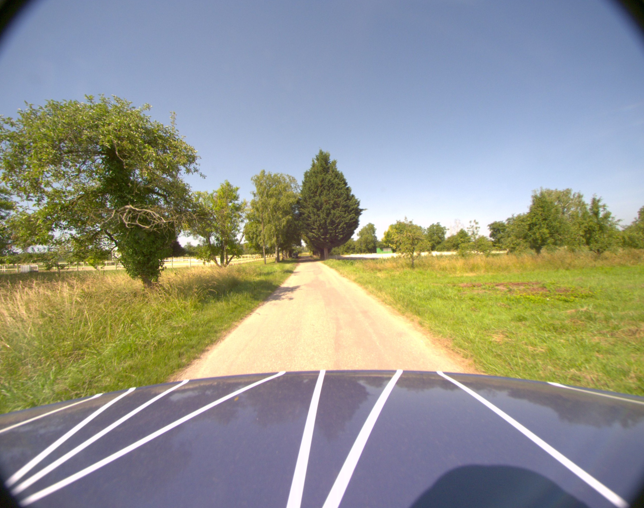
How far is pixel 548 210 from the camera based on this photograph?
15965 mm

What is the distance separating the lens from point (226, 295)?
8.67 m

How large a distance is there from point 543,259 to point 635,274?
3.67 m

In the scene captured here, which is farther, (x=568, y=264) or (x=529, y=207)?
(x=529, y=207)

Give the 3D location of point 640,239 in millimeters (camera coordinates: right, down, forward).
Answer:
(22021, -1027, 15610)

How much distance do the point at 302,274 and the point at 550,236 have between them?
18.0 metres

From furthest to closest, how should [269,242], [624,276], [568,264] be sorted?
[269,242]
[568,264]
[624,276]

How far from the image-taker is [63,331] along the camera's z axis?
4174 mm

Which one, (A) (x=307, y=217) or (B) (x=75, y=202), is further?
(A) (x=307, y=217)

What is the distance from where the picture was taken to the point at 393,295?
7.25 meters

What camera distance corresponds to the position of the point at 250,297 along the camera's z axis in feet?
26.8

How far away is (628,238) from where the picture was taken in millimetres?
15838

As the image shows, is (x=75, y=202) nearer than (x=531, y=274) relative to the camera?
Yes

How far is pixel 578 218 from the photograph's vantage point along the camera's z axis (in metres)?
18.0

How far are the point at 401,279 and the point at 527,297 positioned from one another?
20.5ft

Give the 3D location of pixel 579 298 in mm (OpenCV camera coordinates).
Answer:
(8089, 1391, 7088)

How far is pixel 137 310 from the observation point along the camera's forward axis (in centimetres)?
615

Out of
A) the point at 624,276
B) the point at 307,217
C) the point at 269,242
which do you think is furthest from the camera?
the point at 307,217

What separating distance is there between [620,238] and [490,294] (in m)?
17.6

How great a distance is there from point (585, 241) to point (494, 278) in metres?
11.4

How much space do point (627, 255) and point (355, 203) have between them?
93.2 feet

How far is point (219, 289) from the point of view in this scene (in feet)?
29.0

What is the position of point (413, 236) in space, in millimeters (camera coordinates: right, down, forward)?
(6277, -1184, 15639)
